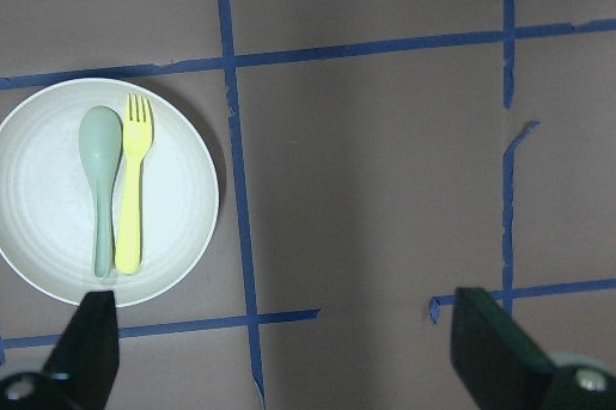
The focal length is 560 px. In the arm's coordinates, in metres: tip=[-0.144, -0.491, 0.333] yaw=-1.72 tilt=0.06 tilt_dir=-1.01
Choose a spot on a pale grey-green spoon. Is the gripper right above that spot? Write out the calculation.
Pale grey-green spoon: pixel (98, 128)
Going straight down, the gripper lands at: (248, 146)
Offset right in the image ~ -0.128 m
Offset up in the image ~ 0.019 m
Image right, in the arm's axes = (cos(yaw), sin(yaw)) = (cos(-1.72), sin(-1.72)) = (-0.149, -0.989)
Image up, in the arm's axes = (-sin(yaw), cos(yaw)) = (0.989, -0.149)
Move = offset right * image right + offset up * image up = -0.128 * (-0.149, -0.989) + 0.019 * (0.989, -0.149) = (0.038, 0.124) m
New position = tip + move = (-0.144, -0.491) + (0.038, 0.124) = (-0.106, -0.367) m
Distance to move = sqrt(0.038**2 + 0.124**2) = 0.130 m
Lined up (within 0.02 m)? 0.130 >= 0.02, so no
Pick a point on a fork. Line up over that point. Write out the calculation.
Fork: pixel (139, 121)
Going straight down, the gripper lands at: (248, 146)
Offset right in the image ~ -0.094 m
Offset up in the image ~ 0.024 m
Image right, in the arm's axes = (cos(yaw), sin(yaw)) = (cos(-1.72), sin(-1.72)) = (-0.149, -0.989)
Image up, in the arm's axes = (-sin(yaw), cos(yaw)) = (0.989, -0.149)
Move = offset right * image right + offset up * image up = -0.094 * (-0.149, -0.989) + 0.024 * (0.989, -0.149) = (0.038, 0.089) m
New position = tip + move = (-0.144, -0.491) + (0.038, 0.089) = (-0.106, -0.402) m
Distance to move = sqrt(0.038**2 + 0.089**2) = 0.097 m
Already lined up (within 0.02 m)? 0.097 >= 0.02, so no
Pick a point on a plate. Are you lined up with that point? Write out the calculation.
Plate: pixel (35, 190)
Going straight down, the gripper lands at: (248, 146)
Offset right in the image ~ -0.191 m
Offset up in the image ~ -0.037 m
Image right, in the arm's axes = (cos(yaw), sin(yaw)) = (cos(-1.72), sin(-1.72)) = (-0.149, -0.989)
Image up, in the arm's axes = (-sin(yaw), cos(yaw)) = (0.989, -0.149)
Move = offset right * image right + offset up * image up = -0.191 * (-0.149, -0.989) + (-0.037) * (0.989, -0.149) = (-0.008, 0.194) m
New position = tip + move = (-0.144, -0.491) + (-0.008, 0.194) = (-0.152, -0.297) m
Distance to move = sqrt((-0.008)**2 + 0.194**2) = 0.194 m
Lined up (within 0.02 m)? 0.194 >= 0.02, so no
